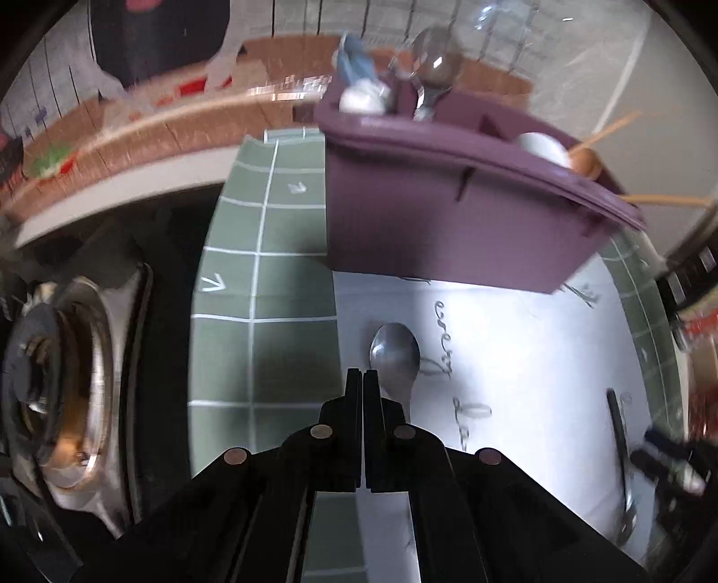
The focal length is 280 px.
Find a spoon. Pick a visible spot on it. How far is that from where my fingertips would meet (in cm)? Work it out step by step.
Where the fingertips would meet: pixel (359, 375), depth ≈ 13.1 cm
Spoon: pixel (395, 355), depth ≈ 14.3 cm
Forward = object depth - fingertip depth = 14.3 - 13.1 = 1.2 cm
Right of the fingertips ≈ 1.9 cm
Down from the fingertips ≈ -0.7 cm
Distance = √(forward² + right² + down²) = √(1.2² + 1.9² + (-0.7)²) = 2.4 cm
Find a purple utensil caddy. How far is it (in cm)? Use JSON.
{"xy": [442, 199], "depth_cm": 11.6}
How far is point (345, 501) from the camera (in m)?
0.112
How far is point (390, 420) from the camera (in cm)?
8.6
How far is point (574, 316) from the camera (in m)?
0.181
